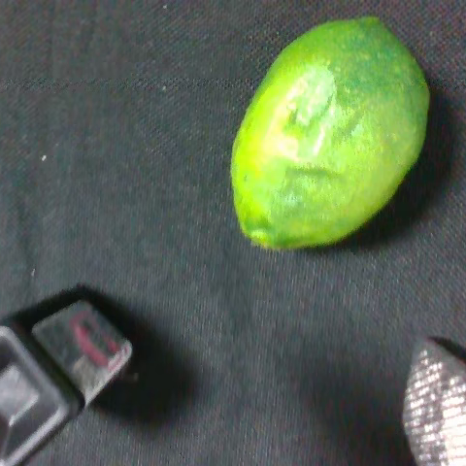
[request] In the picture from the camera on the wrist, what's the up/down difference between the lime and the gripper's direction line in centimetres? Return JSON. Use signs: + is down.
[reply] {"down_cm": -3.1}
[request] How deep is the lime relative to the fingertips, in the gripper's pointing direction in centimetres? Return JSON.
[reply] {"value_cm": 8.9}
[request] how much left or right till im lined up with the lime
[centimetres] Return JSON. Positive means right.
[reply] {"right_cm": 5.1}
